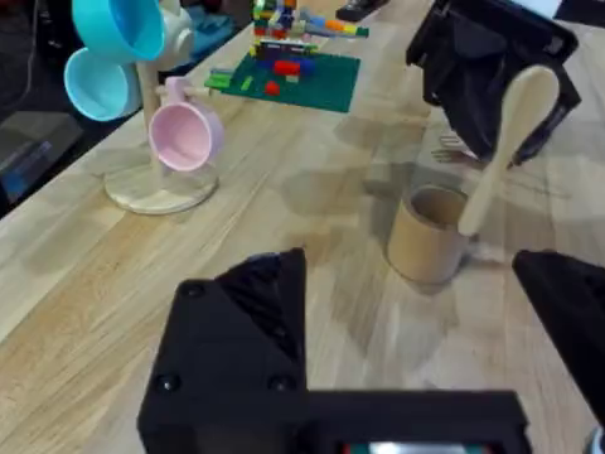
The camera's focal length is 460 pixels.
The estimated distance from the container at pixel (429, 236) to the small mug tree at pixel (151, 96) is 24.3 cm.
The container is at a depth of 33.5 cm.
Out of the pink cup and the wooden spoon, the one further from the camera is the pink cup.
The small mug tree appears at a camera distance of 36.8 cm.
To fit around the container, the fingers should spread 5.9 cm.
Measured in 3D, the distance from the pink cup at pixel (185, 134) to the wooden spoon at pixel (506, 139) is 24.5 cm.
